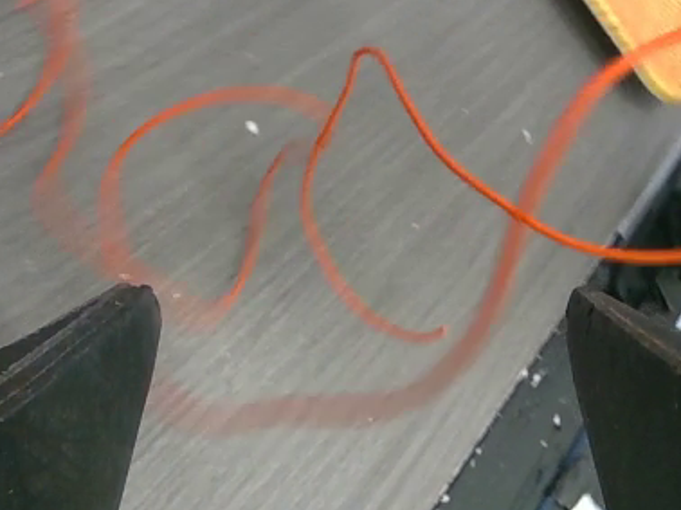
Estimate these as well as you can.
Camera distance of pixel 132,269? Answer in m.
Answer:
Roughly 0.253 m.
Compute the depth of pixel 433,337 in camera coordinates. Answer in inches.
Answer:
Roughly 13.5 in from the viewpoint.
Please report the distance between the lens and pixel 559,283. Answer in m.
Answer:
0.409 m from the camera.
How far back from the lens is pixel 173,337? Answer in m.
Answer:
0.260 m.
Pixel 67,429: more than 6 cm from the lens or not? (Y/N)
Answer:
Y
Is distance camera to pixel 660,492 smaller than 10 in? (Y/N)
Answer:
Y
